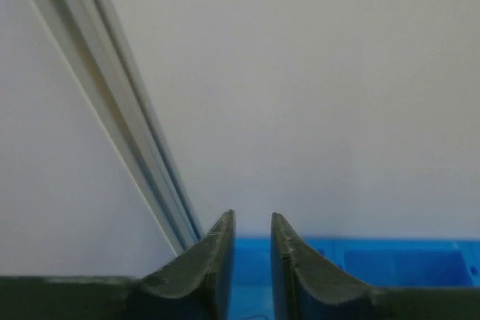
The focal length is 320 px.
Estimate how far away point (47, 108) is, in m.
0.197
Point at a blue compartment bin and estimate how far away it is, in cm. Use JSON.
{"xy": [388, 262], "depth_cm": 39.2}
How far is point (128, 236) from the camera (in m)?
0.291
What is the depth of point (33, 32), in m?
0.187
